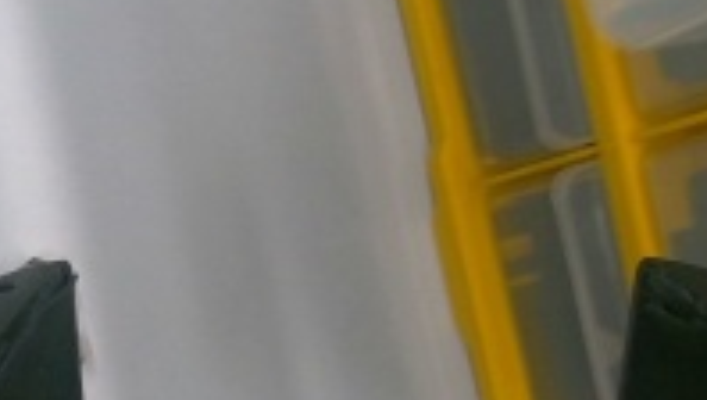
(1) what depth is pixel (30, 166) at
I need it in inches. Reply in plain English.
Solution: Roughly 11 in from the viewpoint.
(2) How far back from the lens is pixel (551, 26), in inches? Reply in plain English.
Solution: 10 in.
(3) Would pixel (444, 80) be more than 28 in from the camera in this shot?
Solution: No
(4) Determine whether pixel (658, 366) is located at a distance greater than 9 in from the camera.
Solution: No
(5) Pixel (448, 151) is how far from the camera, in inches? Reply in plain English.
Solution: It's 13 in away.
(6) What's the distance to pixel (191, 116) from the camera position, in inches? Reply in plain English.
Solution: I'd say 12 in.
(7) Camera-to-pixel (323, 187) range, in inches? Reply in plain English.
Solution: I'd estimate 13 in.
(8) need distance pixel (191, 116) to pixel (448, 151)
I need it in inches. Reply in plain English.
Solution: Close to 4 in.
